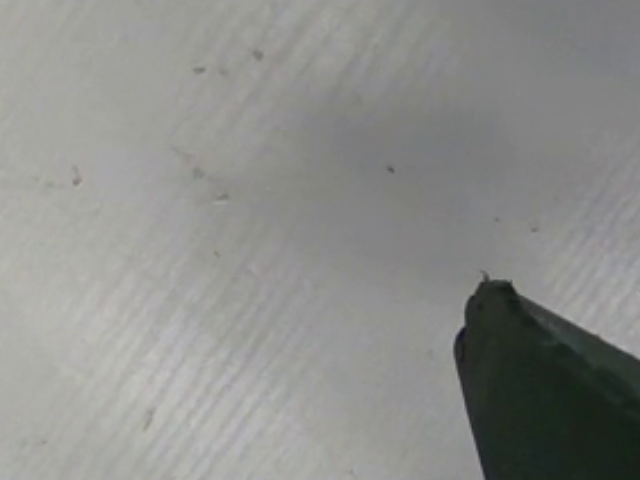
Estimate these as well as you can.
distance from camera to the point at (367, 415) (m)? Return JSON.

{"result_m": 0.278}

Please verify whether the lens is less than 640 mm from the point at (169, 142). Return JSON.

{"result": true}

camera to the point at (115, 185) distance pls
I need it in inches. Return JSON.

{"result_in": 10.8}

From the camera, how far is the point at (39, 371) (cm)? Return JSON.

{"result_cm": 28.7}

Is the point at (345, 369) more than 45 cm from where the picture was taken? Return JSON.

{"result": false}

